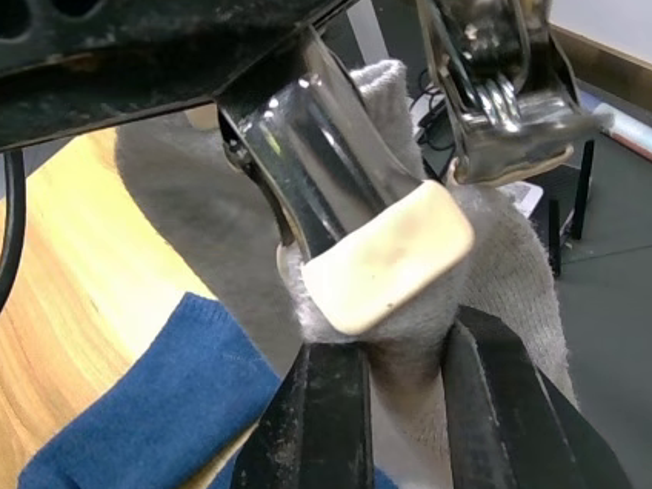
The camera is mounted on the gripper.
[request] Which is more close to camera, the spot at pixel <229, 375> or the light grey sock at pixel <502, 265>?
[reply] light grey sock at pixel <502, 265>
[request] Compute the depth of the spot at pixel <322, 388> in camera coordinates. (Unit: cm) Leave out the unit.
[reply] 7.1
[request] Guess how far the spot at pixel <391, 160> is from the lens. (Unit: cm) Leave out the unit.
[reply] 7.5
